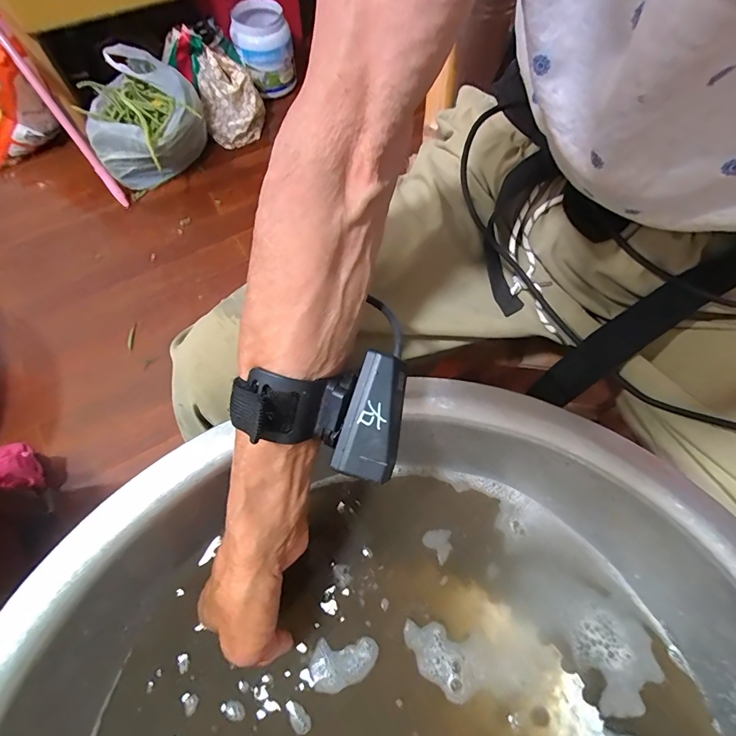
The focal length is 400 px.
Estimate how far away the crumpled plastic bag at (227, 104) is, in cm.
96.3
